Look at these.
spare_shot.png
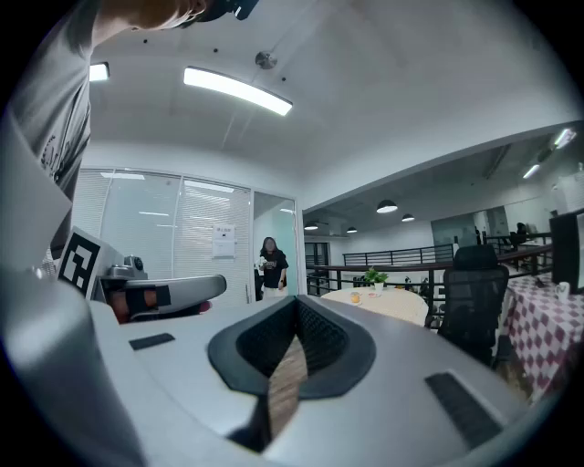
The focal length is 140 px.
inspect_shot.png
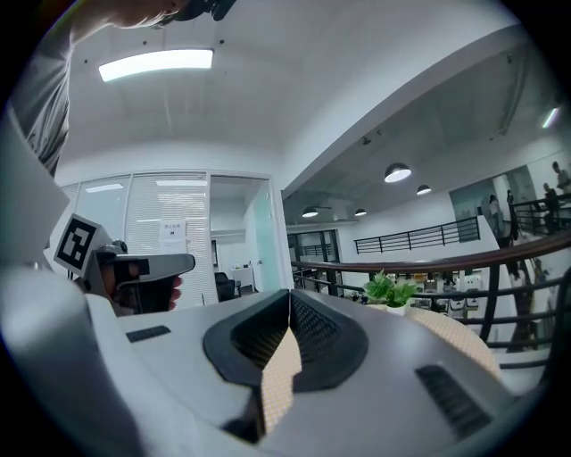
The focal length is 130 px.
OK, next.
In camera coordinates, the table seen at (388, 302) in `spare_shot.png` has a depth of 1.03 m.
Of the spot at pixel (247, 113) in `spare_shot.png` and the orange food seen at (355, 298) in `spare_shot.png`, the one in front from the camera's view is the orange food seen at (355, 298) in `spare_shot.png`.
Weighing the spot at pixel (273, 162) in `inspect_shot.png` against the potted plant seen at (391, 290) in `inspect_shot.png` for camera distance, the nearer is the potted plant seen at (391, 290) in `inspect_shot.png`.
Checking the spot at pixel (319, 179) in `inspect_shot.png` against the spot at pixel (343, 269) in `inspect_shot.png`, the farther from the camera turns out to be the spot at pixel (319, 179) in `inspect_shot.png`.
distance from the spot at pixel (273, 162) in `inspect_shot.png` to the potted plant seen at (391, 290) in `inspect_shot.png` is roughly 2.35 m
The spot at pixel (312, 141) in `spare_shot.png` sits 2.80 m from the camera.
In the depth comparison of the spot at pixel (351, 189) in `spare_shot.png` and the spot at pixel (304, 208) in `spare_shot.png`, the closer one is the spot at pixel (351, 189) in `spare_shot.png`.
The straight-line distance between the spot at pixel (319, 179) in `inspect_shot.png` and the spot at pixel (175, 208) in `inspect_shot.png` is 4.47 m.
